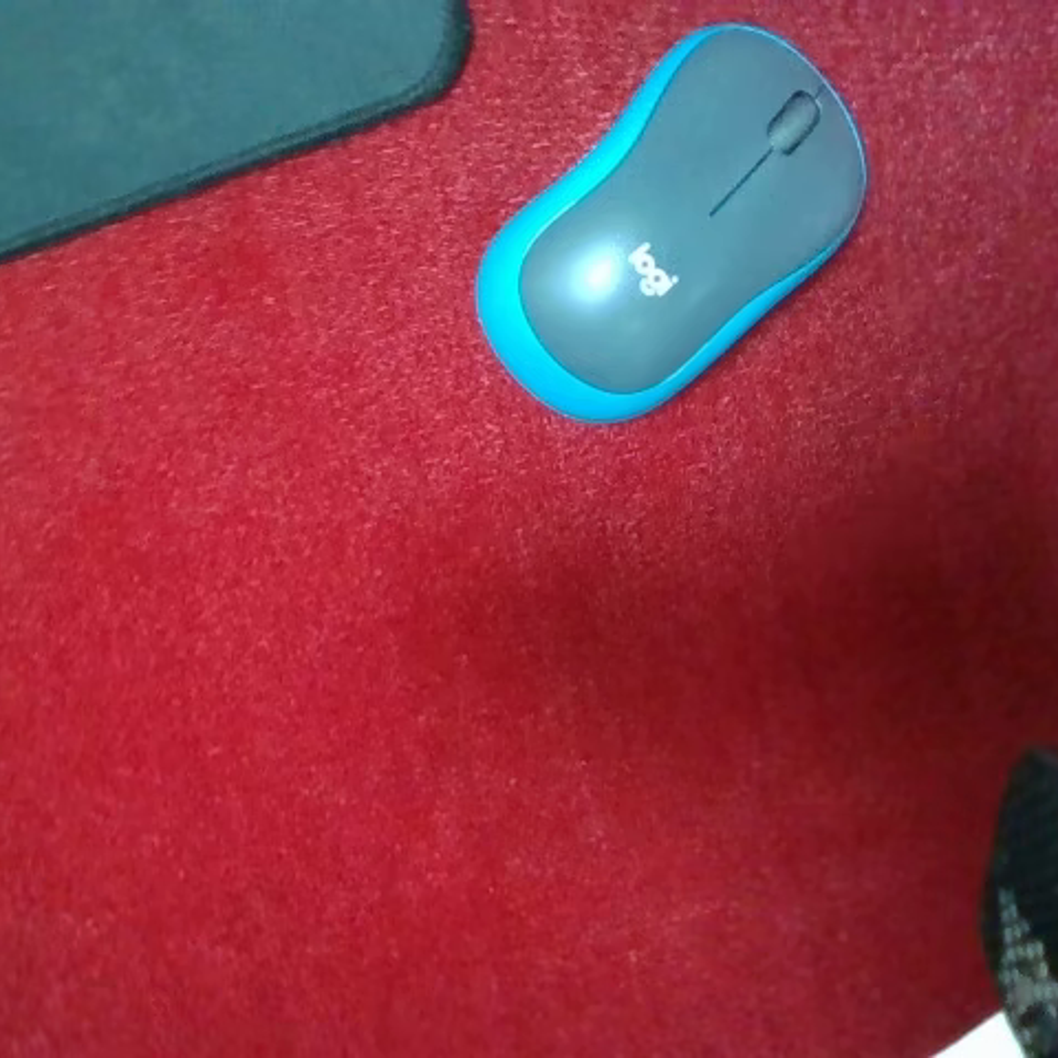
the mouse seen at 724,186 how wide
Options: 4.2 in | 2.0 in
2.0 in
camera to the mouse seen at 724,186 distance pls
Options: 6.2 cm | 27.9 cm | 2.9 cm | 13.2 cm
27.9 cm
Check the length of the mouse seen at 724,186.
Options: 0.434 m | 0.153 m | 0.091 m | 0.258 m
0.091 m
